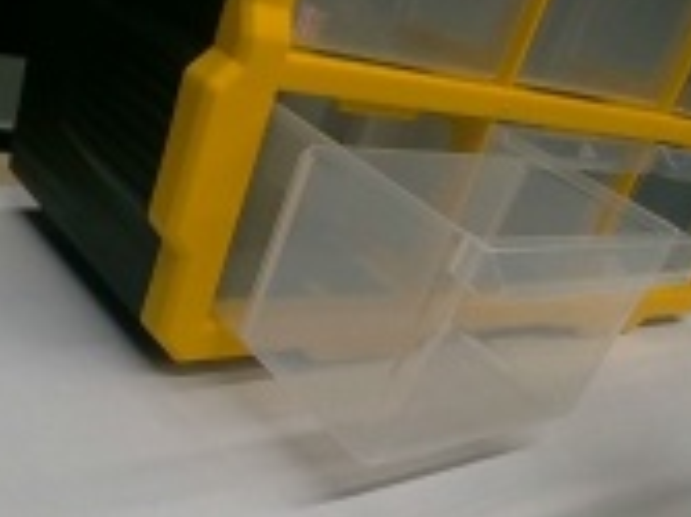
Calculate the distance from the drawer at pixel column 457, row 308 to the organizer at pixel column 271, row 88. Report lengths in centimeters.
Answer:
Around 9.2 cm, point to point.
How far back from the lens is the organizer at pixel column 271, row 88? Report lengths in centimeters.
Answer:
28.7 cm from the camera.
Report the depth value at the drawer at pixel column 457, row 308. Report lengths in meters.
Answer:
Roughly 0.256 m from the viewpoint.
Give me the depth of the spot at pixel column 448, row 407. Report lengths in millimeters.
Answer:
It's about 288 mm away.
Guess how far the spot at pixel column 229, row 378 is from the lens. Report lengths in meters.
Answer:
I'd say 0.340 m.
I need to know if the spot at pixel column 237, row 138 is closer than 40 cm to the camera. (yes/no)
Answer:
Yes
